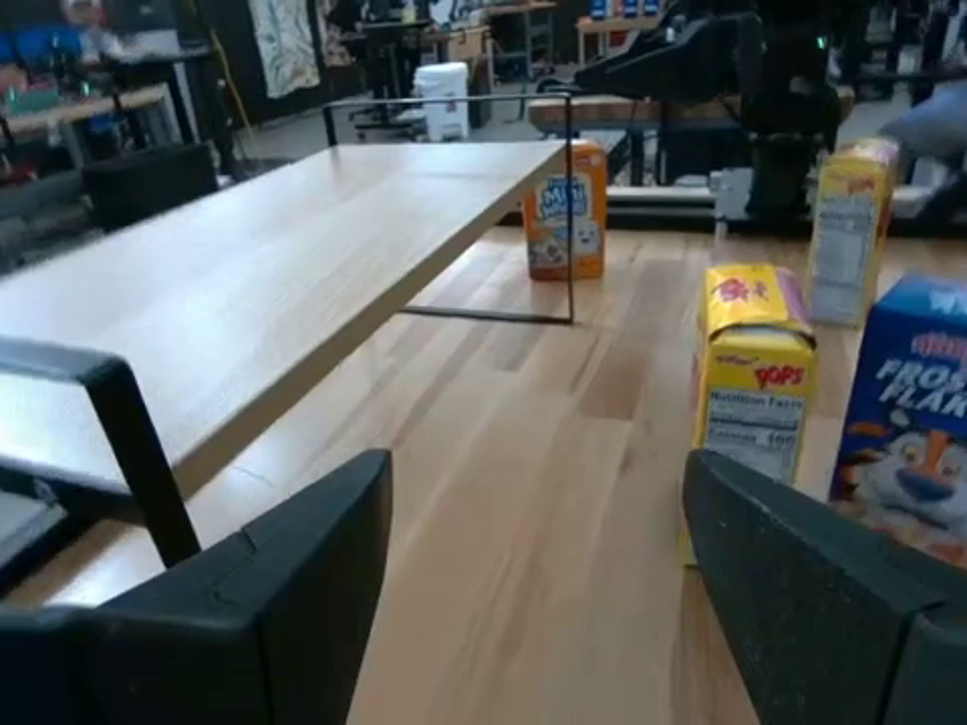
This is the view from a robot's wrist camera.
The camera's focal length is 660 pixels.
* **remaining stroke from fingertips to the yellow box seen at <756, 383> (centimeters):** 13.7
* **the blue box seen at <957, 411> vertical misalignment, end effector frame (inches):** down 1.9
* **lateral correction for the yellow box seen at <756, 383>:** right
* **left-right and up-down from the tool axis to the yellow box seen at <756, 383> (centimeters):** right 9.2; down 3.6
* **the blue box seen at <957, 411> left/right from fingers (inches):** right 6.9
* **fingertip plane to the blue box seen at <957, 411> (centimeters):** 13.7
